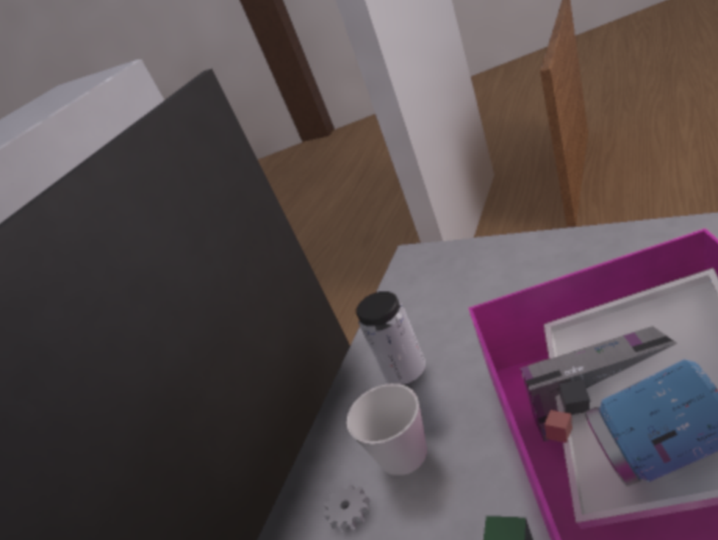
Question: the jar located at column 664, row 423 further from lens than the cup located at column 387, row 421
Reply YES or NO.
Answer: NO

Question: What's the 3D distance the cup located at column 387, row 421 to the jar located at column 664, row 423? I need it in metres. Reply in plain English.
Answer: Around 0.356 m, point to point.

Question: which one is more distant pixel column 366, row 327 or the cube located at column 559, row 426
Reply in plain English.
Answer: Probably pixel column 366, row 327.

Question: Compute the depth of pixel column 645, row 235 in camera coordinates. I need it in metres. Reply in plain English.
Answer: About 0.913 m from the camera.

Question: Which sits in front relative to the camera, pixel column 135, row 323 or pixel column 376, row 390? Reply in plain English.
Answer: Pretty sure it's pixel column 376, row 390.

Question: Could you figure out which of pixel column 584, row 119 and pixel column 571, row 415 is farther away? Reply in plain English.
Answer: Pixel column 584, row 119 lies farther out.

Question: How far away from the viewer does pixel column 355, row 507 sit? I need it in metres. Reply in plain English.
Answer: It's roughly 0.683 m from the lens.

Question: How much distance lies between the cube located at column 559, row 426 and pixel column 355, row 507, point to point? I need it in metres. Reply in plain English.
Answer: The distance is about 0.261 m.

